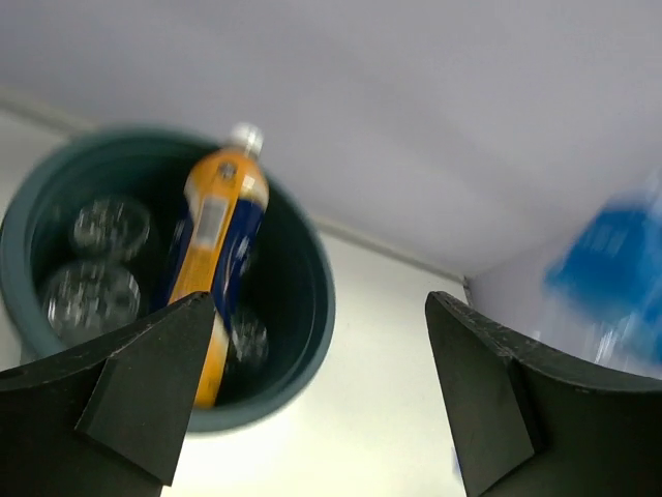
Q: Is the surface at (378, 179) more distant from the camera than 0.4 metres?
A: yes
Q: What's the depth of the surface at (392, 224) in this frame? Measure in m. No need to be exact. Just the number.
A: 0.84
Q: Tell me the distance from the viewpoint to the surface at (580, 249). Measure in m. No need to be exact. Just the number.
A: 0.22
